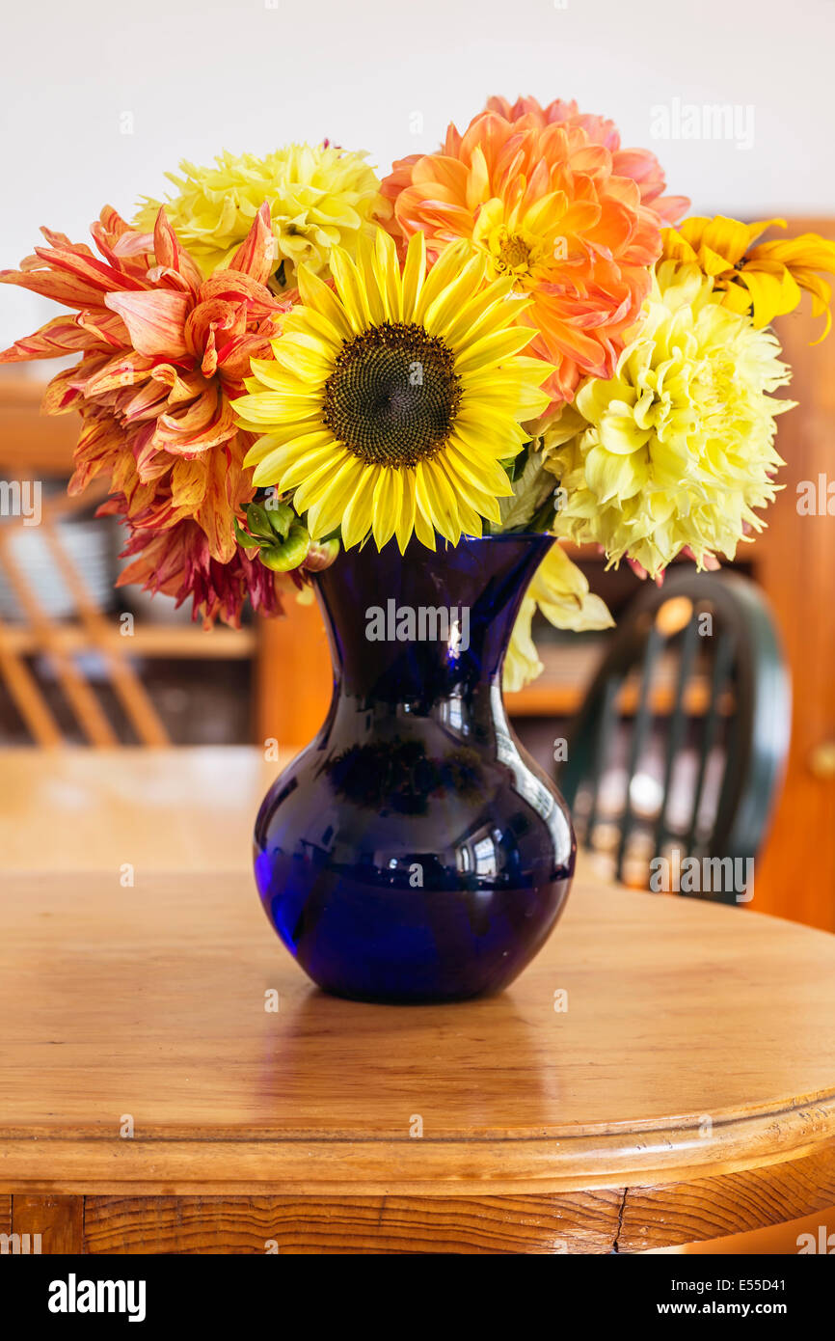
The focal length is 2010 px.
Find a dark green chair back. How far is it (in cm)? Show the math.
Pixel: (681, 721)
Opposite edges: (652, 887), (713, 576)
Span in pixels = √((713 - 652)² + (887 - 576)²) = 317 px
Actual span ≈ 28.9 cm
Depth = focal length × actual span / span in pixels = 2010 × 28.9 / 317 = 183.2 cm
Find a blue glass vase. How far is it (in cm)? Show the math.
Pixel: (416, 784)
Opposite edges: (404, 1002), (440, 547)
Span in pixels = √((440 - 404)² + (1002 - 547)²) = 456 px
Actual span ≈ 24.0 cm
Depth = focal length × actual span / span in pixels = 2010 × 24.0 / 456 = 105.8 cm
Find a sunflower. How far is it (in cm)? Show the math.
Pixel: (395, 396)
Opposite edges: (315, 538), (473, 257)
Span in pixels = √((473 - 315)² + (538 - 257)²) = 322 px
Actual span ≈ 15.3 cm
Depth = focal length × actual span / span in pixels = 2010 × 15.3 / 322 = 95.5 cm
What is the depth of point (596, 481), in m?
0.973
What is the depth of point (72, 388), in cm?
94.9
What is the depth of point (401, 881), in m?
1.031
